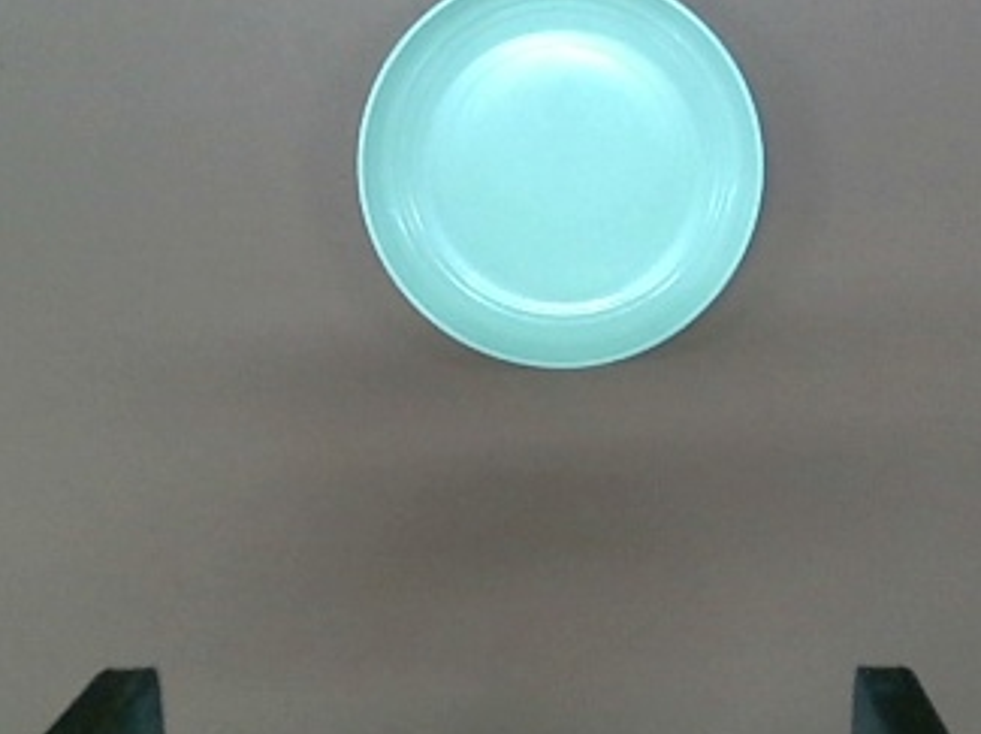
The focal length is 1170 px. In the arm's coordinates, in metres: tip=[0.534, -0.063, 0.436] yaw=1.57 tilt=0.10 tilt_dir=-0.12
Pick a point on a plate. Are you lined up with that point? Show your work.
Plate: pixel (559, 164)
Going straight down, the gripper lands at: (575, 215)
Offset right in the image ≈ -0.008 m
Offset up in the image ≈ 0.025 m
Image right, in the arm's axes = (cos(yaw), sin(yaw)) = (cos(1.57), sin(1.57)) = (0.001, 1.000)
Image up, in the arm's axes = (-sin(yaw), cos(yaw)) = (-1.000, 0.001)
Move = offset right × image right + offset up × image up = -0.008 × (0.001, 1.000) + 0.025 × (-1.000, 0.001) = (-0.025, -0.008) m
New position = tip + move = (0.534, -0.063) + (-0.025, -0.008) = (0.509, -0.071) m
Length of the move = √((-0.025)² + (-0.008)²) = 0.026 m
Lined up (within 0.02 m)? 0.026 ≥ 0.02, so no
